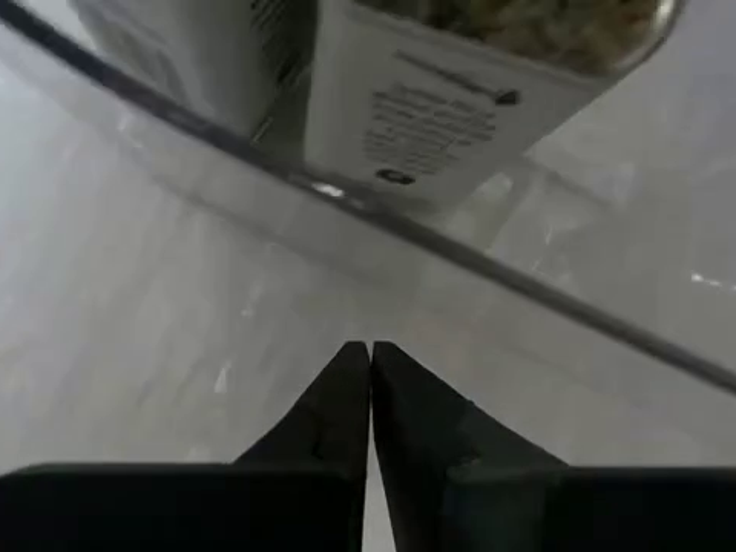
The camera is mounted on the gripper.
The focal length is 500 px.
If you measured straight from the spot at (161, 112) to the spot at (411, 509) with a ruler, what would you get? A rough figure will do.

12 centimeters

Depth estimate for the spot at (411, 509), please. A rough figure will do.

7 centimeters

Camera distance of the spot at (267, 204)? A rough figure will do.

14 centimeters

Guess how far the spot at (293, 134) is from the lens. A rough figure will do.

14 centimeters

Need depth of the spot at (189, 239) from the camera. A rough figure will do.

14 centimeters

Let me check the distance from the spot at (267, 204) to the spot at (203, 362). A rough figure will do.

5 centimeters

